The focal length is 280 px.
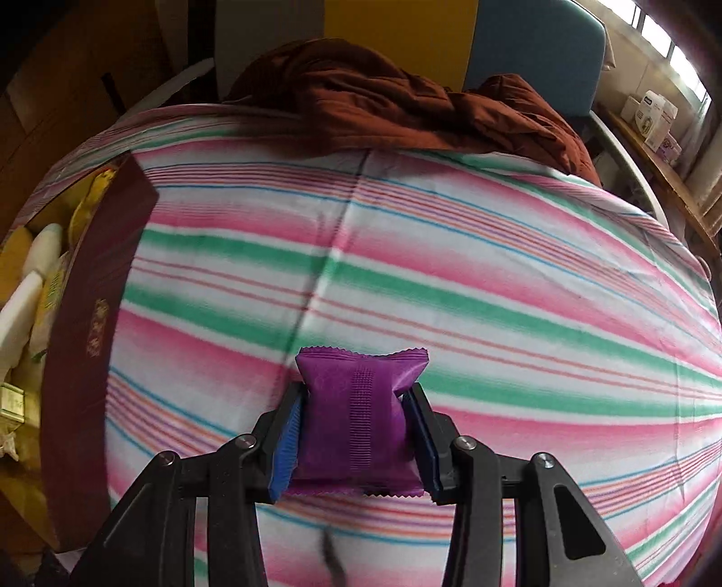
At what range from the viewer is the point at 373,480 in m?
0.08

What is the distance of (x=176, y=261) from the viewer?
0.15 metres

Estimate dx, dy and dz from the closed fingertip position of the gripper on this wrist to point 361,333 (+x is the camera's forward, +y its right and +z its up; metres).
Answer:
(0.005, 0.002, 0.027)

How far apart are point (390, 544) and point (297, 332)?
113 mm

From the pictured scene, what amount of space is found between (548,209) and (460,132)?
0.10m

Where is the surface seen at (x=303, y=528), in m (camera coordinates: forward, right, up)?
(0.096, -0.023, -0.096)

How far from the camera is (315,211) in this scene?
0.16 meters

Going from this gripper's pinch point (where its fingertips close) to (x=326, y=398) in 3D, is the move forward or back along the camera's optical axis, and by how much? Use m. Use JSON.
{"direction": "back", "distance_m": 0.033}

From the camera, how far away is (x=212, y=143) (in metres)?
0.20

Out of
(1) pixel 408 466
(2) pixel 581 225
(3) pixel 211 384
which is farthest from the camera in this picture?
(2) pixel 581 225

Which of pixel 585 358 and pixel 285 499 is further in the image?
pixel 585 358

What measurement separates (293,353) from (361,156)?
0.16 meters

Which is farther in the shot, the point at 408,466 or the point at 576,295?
the point at 576,295

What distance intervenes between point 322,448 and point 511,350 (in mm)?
111

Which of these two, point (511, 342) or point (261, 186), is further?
point (261, 186)

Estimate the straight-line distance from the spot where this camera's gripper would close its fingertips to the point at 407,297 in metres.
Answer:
0.06

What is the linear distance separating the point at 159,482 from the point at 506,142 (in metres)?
0.29

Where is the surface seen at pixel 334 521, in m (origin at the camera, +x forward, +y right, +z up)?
(0.098, -0.009, -0.092)

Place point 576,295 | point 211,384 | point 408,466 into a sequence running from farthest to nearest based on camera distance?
point 576,295 > point 211,384 > point 408,466

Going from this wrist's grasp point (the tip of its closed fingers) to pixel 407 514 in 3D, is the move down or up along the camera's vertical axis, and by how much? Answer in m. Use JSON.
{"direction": "down", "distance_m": 0.054}

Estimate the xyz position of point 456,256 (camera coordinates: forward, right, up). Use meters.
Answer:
(0.155, 0.061, 0.035)

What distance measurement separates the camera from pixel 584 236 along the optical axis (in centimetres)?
17.4

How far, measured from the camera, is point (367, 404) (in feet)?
0.30

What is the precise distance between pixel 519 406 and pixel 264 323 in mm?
141

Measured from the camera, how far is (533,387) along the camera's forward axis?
0.13m

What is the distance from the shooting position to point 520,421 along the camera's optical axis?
0.12m

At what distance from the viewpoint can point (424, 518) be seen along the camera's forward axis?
0.328 feet
